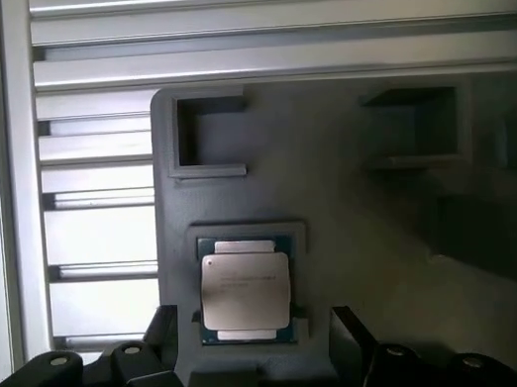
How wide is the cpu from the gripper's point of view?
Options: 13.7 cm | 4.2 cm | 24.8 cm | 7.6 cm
4.2 cm
